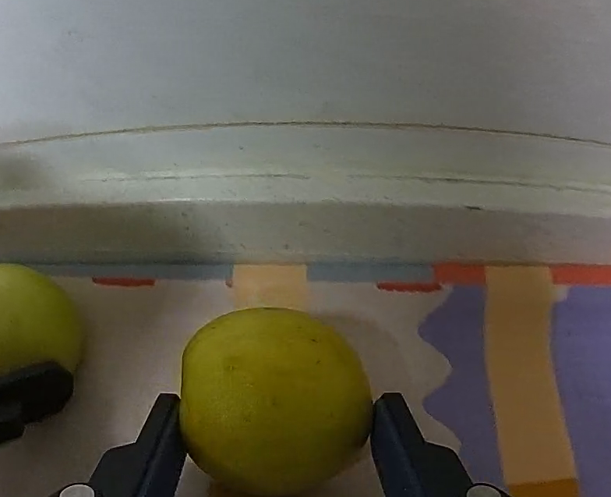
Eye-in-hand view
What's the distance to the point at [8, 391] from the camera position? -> approximately 109 mm
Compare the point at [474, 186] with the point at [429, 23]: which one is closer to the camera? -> the point at [429, 23]
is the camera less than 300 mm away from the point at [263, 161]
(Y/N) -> Y
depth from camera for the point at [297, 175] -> approximately 154 mm
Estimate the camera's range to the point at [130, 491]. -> approximately 73 mm
